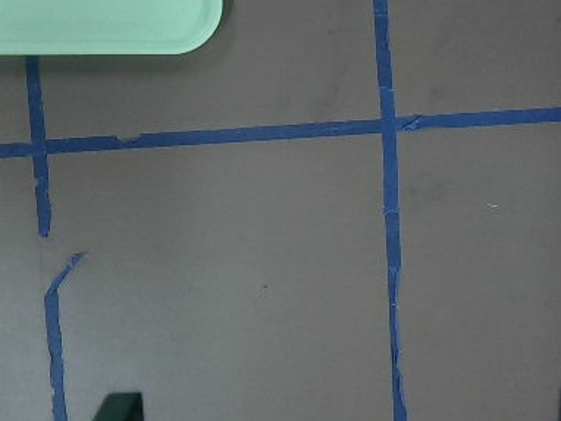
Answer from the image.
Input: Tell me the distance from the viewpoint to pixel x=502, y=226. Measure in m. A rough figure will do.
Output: Approximately 0.48m.
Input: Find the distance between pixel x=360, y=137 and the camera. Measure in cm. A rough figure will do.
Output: Approximately 48cm.
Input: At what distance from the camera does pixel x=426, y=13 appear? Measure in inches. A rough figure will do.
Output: Approximately 18in.
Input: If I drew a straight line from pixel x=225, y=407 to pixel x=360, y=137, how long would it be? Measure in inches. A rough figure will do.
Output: Approximately 9in.
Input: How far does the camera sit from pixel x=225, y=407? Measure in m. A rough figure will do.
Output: Approximately 0.50m.
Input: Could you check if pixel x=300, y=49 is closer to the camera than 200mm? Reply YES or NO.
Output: NO.
